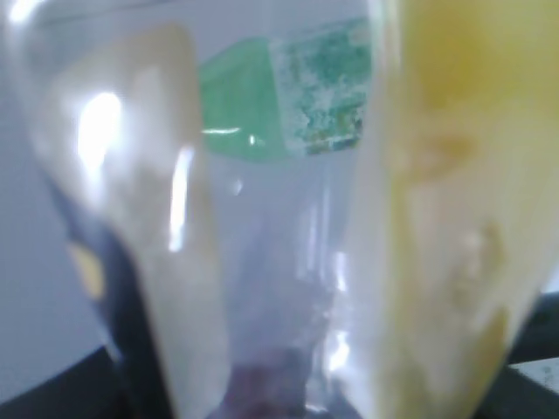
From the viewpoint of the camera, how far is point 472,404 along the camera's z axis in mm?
67

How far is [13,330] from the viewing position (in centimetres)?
23.5

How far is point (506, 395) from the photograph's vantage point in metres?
0.067

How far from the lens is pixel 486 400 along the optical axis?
0.067 metres

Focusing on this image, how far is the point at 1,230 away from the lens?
237mm

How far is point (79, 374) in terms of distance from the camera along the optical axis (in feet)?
0.240

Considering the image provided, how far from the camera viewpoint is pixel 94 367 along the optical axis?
0.076 m

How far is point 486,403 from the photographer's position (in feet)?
0.214

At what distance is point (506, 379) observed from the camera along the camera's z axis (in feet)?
0.242
